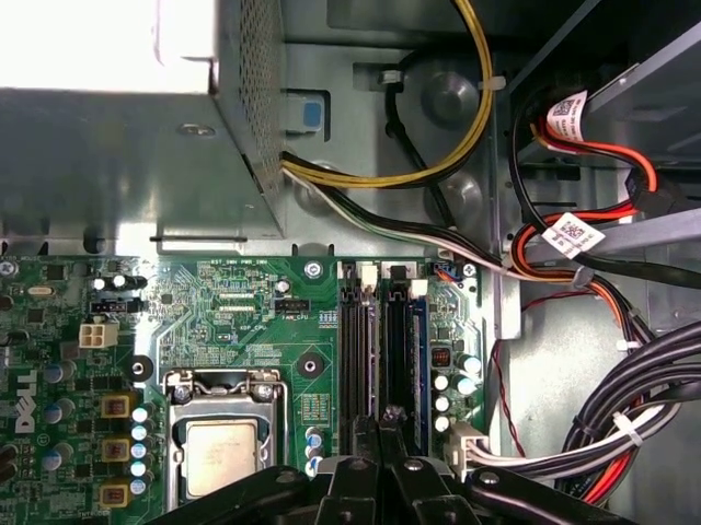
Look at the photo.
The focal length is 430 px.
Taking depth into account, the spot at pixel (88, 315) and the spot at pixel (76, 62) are 16.1 cm apart.
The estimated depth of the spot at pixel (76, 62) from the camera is 5.7 cm.
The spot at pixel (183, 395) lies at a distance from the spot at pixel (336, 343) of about 7.0 cm.
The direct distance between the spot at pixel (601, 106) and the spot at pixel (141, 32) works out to 14.6 cm.
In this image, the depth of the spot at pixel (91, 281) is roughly 18.9 cm.
